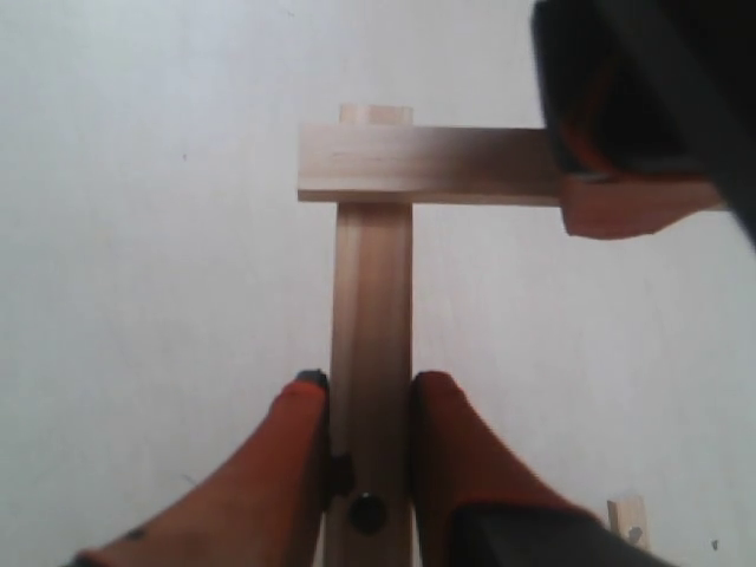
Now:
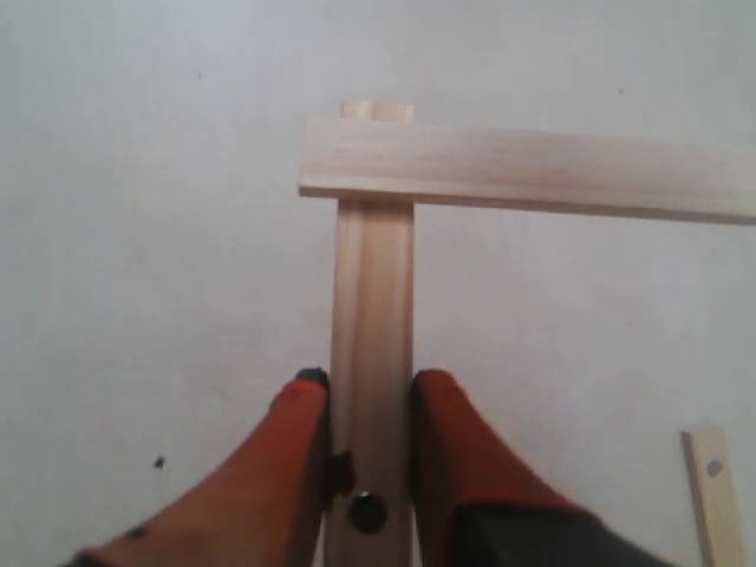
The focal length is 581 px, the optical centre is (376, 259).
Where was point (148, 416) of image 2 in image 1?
[118, 498]
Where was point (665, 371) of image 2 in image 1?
[597, 442]
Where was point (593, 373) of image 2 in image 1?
[537, 445]
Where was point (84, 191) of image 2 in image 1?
[65, 269]
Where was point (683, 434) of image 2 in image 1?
[609, 503]
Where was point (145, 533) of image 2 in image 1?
on the gripper
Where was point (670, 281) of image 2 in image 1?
[601, 359]
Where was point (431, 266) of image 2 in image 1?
hidden
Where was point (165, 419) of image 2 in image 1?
[136, 501]
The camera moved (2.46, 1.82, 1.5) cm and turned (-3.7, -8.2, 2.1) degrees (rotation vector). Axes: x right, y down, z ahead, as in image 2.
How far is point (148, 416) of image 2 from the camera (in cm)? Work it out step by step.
Match in image 1: (118, 498)
Lens distortion: small
With the camera's turn undone = (118, 498) rotated by (3.7, 8.2, -2.1) degrees = (224, 452)
Parallax in x = 224 - 148 = 76 px
Pixels from centre = 224 - 376 = -152 px
Depth = (focal length * move right - pixels from centre * move ahead) / parallax = (581 * 2.46 - (-152) * 1.5) / 76 = (1429.26 - (-228)) / 76 = 1657.26 / 76 = 21.8 cm
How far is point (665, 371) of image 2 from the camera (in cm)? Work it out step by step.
Match in image 1: (597, 442)
Lens distortion: small
With the camera's turn undone = (597, 442) rotated by (3.7, 8.2, -2.1) degrees = (700, 402)
Parallax in x = 700 - 665 = 35 px
Pixels from centre = 700 - 376 = 324 px
Depth = (focal length * move right - pixels from centre * move ahead) / parallax = (581 * 2.46 - 324 * 1.5) / 35 = (1429.26 - 486) / 35 = 943.26 / 35 = 27.0 cm
